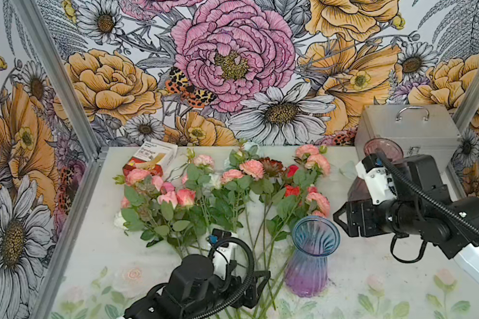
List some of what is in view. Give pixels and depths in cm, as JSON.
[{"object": "red white small box", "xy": [154, 155], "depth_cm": 116.5}]
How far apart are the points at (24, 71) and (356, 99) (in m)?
0.91
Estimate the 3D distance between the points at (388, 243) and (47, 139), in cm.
97.4
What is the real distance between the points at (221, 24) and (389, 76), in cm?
50.0
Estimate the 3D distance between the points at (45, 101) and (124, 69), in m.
0.23
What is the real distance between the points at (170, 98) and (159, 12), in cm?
26.8
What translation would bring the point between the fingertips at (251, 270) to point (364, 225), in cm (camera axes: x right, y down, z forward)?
19.9, -11.6, -15.3
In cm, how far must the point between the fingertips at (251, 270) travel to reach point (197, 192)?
35.7
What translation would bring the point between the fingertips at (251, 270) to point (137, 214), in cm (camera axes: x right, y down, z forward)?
-31.8, -10.3, 22.4
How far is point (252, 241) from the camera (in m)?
1.00
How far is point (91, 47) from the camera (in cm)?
99.8
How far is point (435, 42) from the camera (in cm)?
98.9
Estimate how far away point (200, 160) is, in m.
1.12
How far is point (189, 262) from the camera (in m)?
0.62
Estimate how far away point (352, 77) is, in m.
1.07
